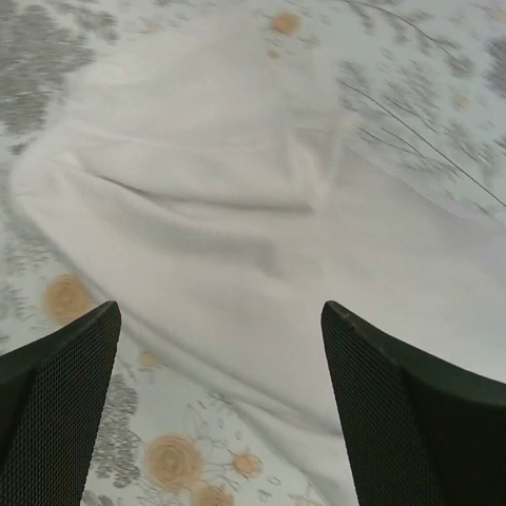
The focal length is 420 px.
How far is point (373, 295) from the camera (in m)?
0.295
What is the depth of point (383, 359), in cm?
9.2
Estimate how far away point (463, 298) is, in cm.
28.7
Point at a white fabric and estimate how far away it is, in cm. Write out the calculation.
Position in the image: (196, 183)
Edge pixels: (198, 380), (380, 161)
Size in pixels = sqrt((380 - 198)**2 + (380 - 161)**2) = 285 px
Real size ~ 21.0 cm
Depth = focal length * real size / size in pixels = 420 * 21.0 / 285 = 30.9 cm
